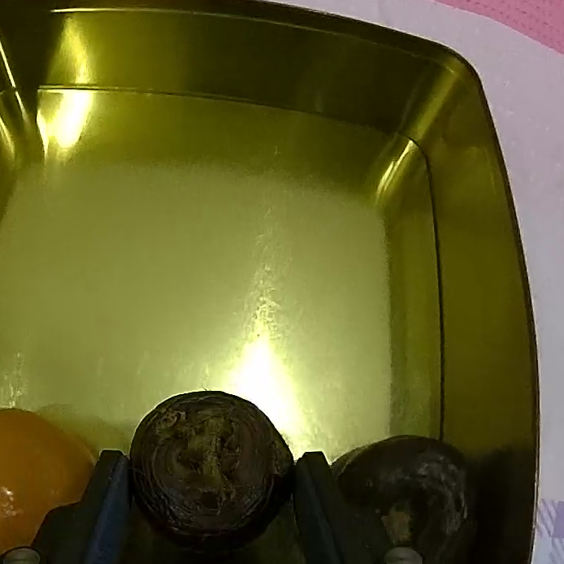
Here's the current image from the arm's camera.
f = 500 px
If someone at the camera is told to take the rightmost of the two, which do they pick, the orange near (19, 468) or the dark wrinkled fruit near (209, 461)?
The dark wrinkled fruit
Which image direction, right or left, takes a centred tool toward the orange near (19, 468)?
Left
